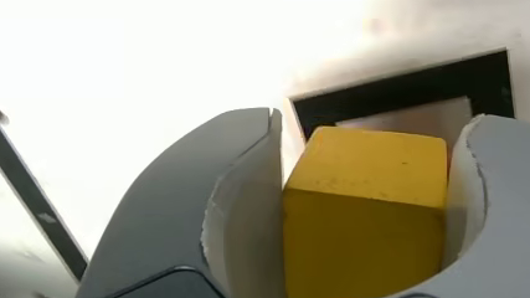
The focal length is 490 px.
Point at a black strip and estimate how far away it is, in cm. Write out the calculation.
Pixel: (479, 77)
Endpoints: (295, 108), (510, 83)
Size in the image = sqrt((510 - 295)^2 + (108 - 83)^2) = 216 px
Actual size: about 9.7 cm
Depth = focal length * actual size / size in the image = 490 * 9.7 / 216 = 22.0 cm
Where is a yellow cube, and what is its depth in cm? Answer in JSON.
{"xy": [359, 243], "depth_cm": 12.0}
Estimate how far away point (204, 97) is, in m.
0.242
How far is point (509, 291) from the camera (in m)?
0.062
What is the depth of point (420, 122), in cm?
22.7
